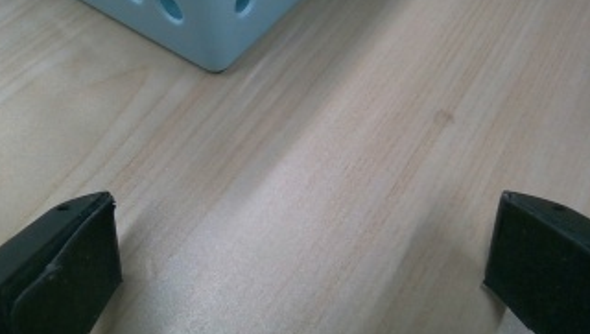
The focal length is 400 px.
camera depth of the spot at column 126, row 327: 9cm
camera depth of the spot at column 262, row 69: 13cm
camera depth of the spot at column 4, row 133: 11cm
camera depth of the spot at column 583, row 327: 6cm
camera depth of the spot at column 343, row 120: 12cm
